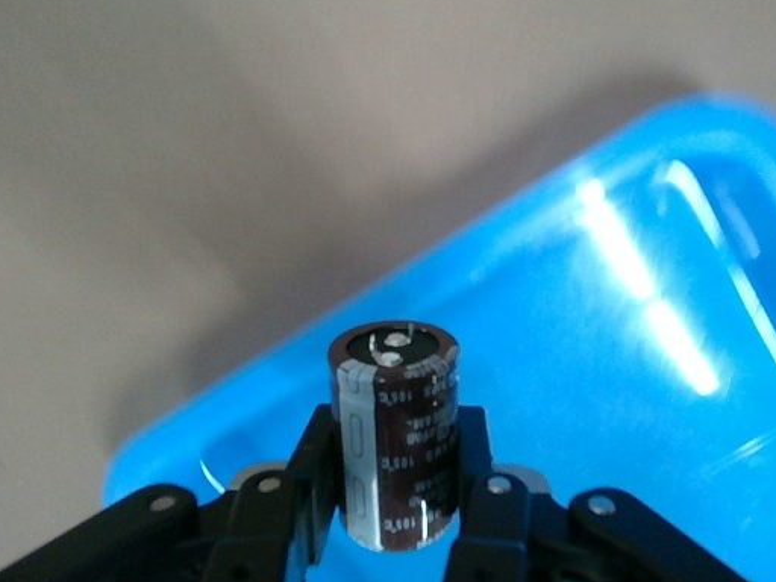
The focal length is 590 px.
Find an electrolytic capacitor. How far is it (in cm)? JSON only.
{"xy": [397, 438], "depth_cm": 12.2}
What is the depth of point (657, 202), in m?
0.200
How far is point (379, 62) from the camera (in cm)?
19.3
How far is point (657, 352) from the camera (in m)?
0.215
